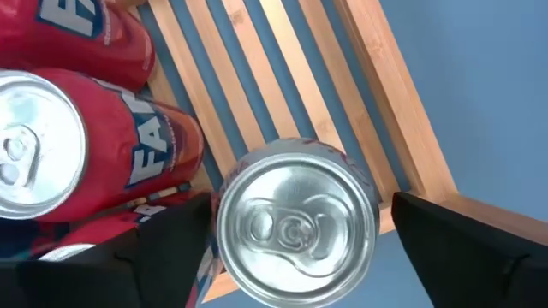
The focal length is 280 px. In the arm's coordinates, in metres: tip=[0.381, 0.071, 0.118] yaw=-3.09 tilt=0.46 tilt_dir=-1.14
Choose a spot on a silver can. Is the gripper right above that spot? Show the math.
Silver can: at (294, 224)
Where the gripper would land: (302, 204)
Error right in the picture ≈ -0.001 m
Error up in the picture ≈ -0.005 m
Picture right, in the arm's axes = (cos(yaw), sin(yaw)) = (cos(-3.09), sin(-3.09)) = (-0.999, -0.052)
Picture up, in the arm's axes = (-sin(yaw), cos(yaw)) = (0.052, -0.999)
Move = error right × picture right + error up × picture up = -0.001 × (-0.999, -0.052) + (-0.005) × (0.052, -0.999) = (0.001, 0.005) m
New position = tip + move = (0.381, 0.071) + (0.001, 0.005) = (0.382, 0.076) m
Length of the move = √(0.001² + 0.005²) = 0.005 m
Lined up (within 0.02 m)? 0.005 < 0.02, so yes
